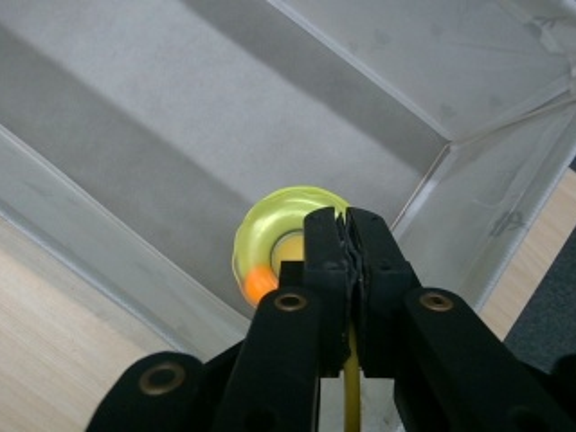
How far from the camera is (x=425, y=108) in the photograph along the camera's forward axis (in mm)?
386

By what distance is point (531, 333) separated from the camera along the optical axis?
3.397 ft

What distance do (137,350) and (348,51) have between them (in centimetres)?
35.6

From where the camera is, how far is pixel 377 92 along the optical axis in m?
0.395

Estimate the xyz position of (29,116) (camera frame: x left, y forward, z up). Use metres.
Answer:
(0.243, 0.378, 0.094)

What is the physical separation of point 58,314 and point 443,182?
38.1cm

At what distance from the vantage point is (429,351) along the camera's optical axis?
61mm

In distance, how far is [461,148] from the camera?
380mm

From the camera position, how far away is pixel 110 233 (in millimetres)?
334

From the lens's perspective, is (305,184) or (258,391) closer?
(258,391)

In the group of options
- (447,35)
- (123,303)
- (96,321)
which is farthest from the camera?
(96,321)

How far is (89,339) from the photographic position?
368 millimetres

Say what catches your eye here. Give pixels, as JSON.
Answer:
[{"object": "thin yellow strap", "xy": [351, 386]}]

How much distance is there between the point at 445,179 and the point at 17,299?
1.367 ft

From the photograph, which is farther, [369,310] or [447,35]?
[447,35]

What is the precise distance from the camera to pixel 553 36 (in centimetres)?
23.3

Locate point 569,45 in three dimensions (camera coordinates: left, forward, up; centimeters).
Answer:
(-17.3, 23.0, 10.4)

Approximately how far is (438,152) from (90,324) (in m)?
0.376
